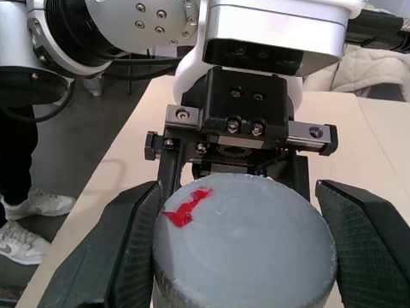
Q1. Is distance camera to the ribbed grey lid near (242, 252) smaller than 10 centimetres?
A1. yes

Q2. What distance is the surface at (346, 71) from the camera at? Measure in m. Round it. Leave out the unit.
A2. 0.86

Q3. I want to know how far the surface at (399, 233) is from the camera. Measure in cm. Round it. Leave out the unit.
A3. 7

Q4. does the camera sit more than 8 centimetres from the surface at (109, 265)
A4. no

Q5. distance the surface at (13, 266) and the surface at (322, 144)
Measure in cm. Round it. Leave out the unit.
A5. 109

